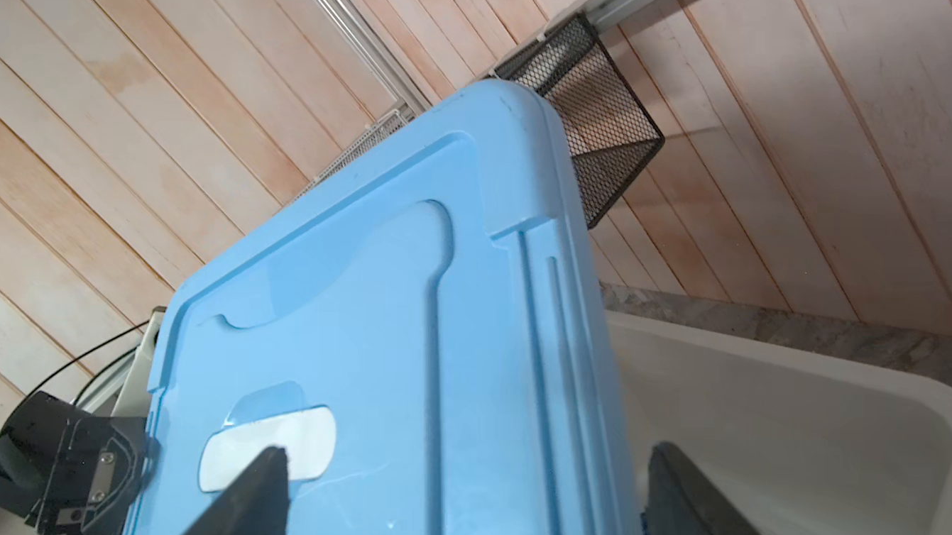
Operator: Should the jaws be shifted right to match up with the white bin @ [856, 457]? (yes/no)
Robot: yes
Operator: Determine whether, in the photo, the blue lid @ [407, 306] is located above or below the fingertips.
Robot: above
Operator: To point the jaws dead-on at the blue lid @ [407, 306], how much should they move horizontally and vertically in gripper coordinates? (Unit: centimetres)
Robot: left: 2.1 cm / down: 3.2 cm
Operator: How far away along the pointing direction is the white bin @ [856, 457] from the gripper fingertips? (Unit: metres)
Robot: 0.120 m
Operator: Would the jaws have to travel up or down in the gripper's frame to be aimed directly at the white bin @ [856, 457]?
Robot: down
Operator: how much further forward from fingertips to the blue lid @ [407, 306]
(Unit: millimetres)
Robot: 88 mm
